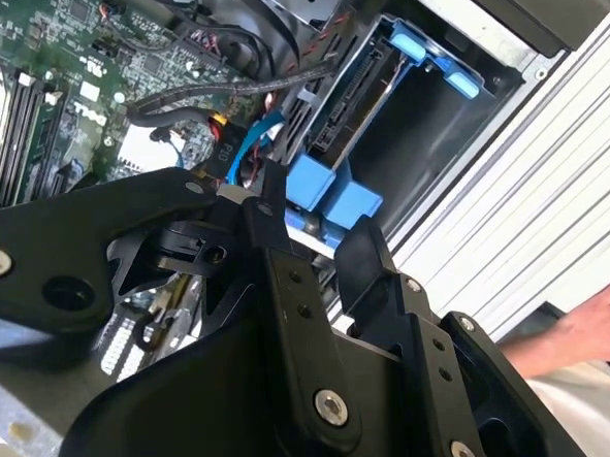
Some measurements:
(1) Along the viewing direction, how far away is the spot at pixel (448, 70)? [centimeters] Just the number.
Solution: 18.5
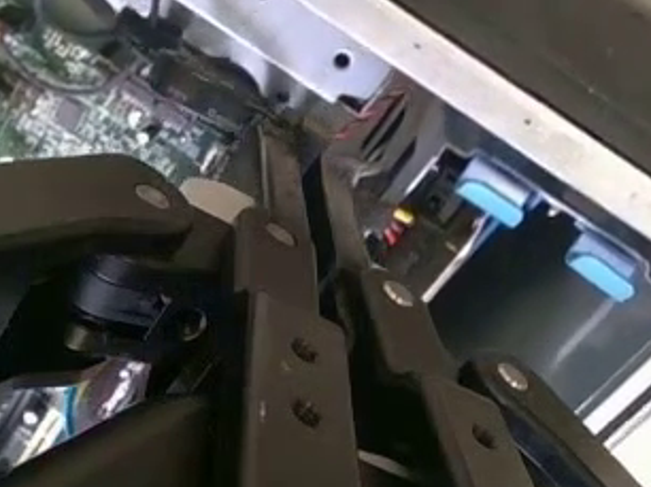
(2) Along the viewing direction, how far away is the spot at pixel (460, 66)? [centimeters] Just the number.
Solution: 17.4
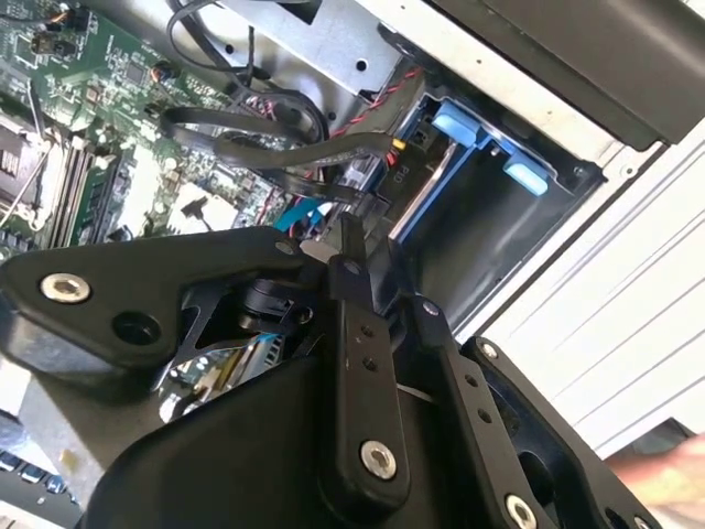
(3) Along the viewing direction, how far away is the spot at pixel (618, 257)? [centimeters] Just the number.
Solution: 32.7
